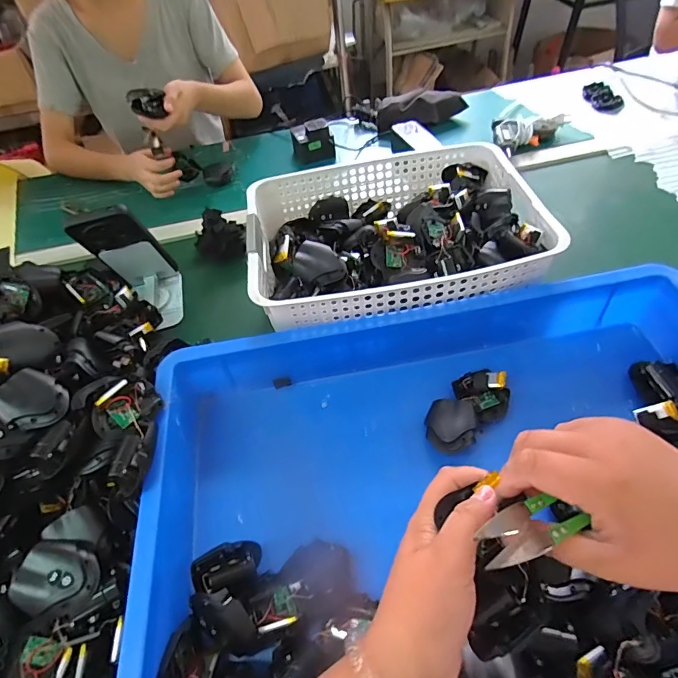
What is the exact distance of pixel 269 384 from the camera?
511mm

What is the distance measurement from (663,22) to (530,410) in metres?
1.296

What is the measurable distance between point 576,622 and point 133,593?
32.6 cm

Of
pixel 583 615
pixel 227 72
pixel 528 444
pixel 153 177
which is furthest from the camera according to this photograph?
pixel 227 72

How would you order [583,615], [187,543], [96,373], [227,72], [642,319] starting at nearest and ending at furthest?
[583,615], [187,543], [96,373], [642,319], [227,72]

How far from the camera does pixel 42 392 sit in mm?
409

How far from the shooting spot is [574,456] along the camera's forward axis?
0.229 m

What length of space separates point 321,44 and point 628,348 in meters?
1.600

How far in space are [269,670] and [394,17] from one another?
6.725 feet

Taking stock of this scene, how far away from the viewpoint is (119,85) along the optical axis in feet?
3.076

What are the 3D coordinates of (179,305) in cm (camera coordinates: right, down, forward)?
(-23.8, -5.0, 65.8)

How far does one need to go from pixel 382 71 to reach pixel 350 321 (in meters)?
2.020

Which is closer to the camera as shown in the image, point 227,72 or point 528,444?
point 528,444

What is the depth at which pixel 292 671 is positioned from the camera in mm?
322

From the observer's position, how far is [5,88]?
5.081ft

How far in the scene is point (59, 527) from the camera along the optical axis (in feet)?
1.257

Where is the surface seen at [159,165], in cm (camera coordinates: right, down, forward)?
(-32.7, -31.6, 80.2)

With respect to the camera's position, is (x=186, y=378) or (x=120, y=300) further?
(x=120, y=300)

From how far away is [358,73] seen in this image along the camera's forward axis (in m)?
2.127

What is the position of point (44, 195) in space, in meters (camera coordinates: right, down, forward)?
(-0.602, -0.293, 0.902)

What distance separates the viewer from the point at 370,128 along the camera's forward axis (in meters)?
0.959

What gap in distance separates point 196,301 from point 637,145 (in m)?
0.826

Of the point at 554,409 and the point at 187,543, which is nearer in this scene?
the point at 187,543
